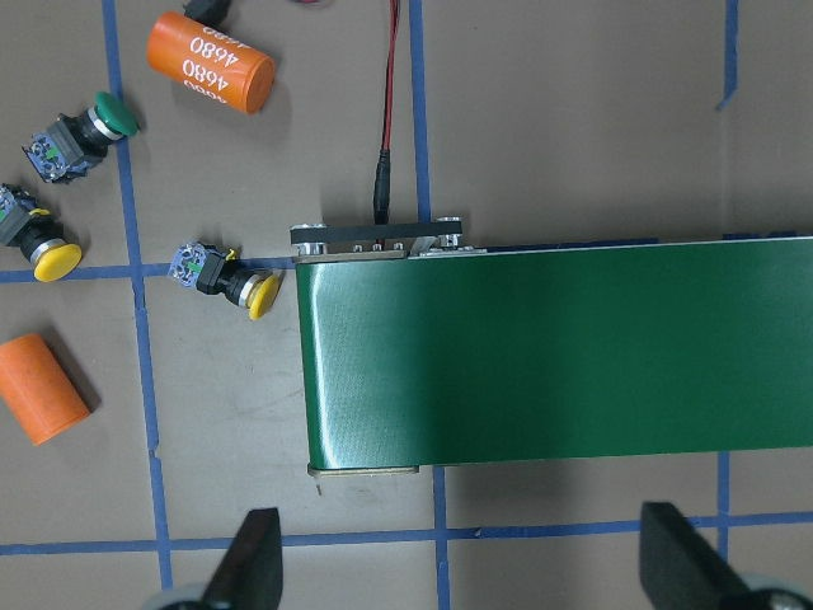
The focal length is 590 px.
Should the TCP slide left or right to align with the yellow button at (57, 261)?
That's left.
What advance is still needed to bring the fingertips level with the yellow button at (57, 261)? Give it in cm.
That'd be 30.4 centimeters.
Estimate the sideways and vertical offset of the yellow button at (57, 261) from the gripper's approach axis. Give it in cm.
The gripper should go 28.9 centimeters left and 5.9 centimeters up.
